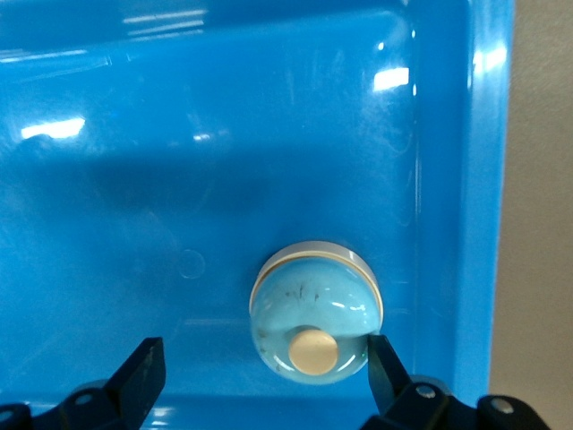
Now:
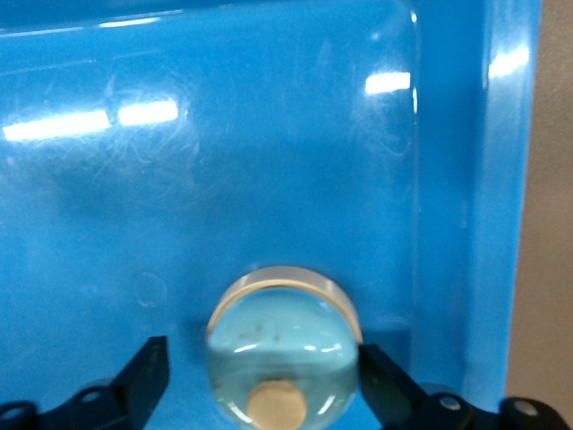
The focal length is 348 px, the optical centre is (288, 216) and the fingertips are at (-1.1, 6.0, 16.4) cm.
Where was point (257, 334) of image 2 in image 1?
[299, 293]
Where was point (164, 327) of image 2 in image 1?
[206, 294]
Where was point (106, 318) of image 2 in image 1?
[151, 289]
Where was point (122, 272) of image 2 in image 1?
[163, 250]
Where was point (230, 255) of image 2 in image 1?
[264, 233]
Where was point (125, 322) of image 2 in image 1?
[169, 291]
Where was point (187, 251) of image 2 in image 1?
[223, 230]
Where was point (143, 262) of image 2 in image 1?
[183, 240]
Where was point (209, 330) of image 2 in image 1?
[253, 293]
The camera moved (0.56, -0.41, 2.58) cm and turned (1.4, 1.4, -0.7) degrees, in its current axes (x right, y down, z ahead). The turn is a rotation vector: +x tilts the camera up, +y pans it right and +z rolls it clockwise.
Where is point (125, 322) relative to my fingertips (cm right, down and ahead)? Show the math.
Match in image 1: (169, 291)
Lens distortion: small
Without the rotation = (169, 291) rotated by (-1.4, -1.4, 0.7) degrees = (158, 299)
Parallax in x = 158 - 125 = 33 px
Pixels from centre = 158 - 288 = -130 px
Depth = (focal length × move right - pixels from centre × move ahead) / parallax = (348 × 0.56 - (-130) × 2.58) / 33 = (194.88 - (-335.4)) / 33 = 530.28 / 33 = 16.1 cm
Right of the camera = (x - centre x) × depth / focal length = (125 - 288) × 16.1 / 348 = -7.5 cm
Down from the camera = (y - centre y) × depth / focal length = (322 - 216) × 16.1 / 348 = 4.9 cm
Offset = (right, down, depth) - fingertips = (-7.5, 4.9, 16.1) - (-1.1, 6.0, 16.4) = (-6.4, -1.1, -0.3) cm
Between the fingers? no
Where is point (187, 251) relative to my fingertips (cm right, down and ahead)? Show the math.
Match in image 1: (223, 230)
Lens distortion: small
Without the rotation = (223, 230) rotated by (-1.4, -1.4, 0.7) degrees = (214, 238)
Parallax in x = 214 - 187 = 27 px
Pixels from centre = 214 - 288 = -74 px
Depth = (focal length × move right - pixels from centre × move ahead) / parallax = (348 × 0.56 - (-74) × 2.58) / 27 = (194.88 - (-190.92)) / 27 = 385.8 / 27 = 14.3 cm
Right of the camera = (x - centre x) × depth / focal length = (187 - 288) × 14.3 / 348 = -4.2 cm
Down from the camera = (y - centre y) × depth / focal length = (251 - 216) × 14.3 / 348 = 1.4 cm
Offset = (right, down, depth) - fingertips = (-4.2, 1.4, 14.3) - (-1.1, 6.0, 16.4) = (-3.1, -4.6, -2.1) cm
Between the fingers? no
